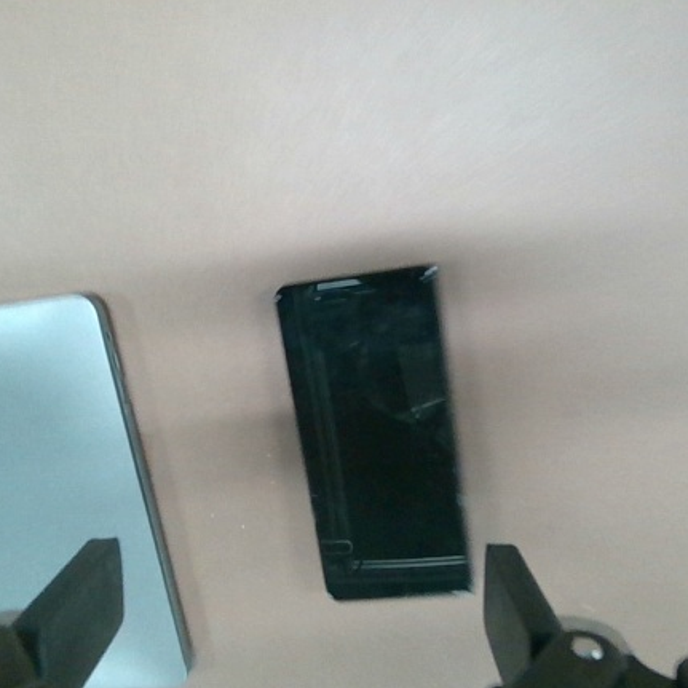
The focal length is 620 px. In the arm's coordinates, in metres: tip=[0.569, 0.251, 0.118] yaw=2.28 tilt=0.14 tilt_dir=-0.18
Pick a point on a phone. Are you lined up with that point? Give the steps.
Phone: pixel (377, 428)
Where the gripper would land: (351, 412)
Offset right in the image ≈ 0.012 m
Offset up in the image ≈ -0.008 m
Image right, in the arm's axes = (cos(yaw), sin(yaw)) = (cos(2.28), sin(2.28)) = (-0.651, 0.759)
Image up, in the arm's axes = (-sin(yaw), cos(yaw)) = (-0.759, -0.651)
Move = offset right × image right + offset up × image up = 0.012 × (-0.651, 0.759) + (-0.008) × (-0.759, -0.651) = (-0.002, 0.014) m
New position = tip + move = (0.569, 0.251) + (-0.002, 0.014) = (0.567, 0.265) m
Distance to move = √((-0.002)² + 0.014²) = 0.014 m
Lined up (within 0.02 m)? 0.014 < 0.02, so yes
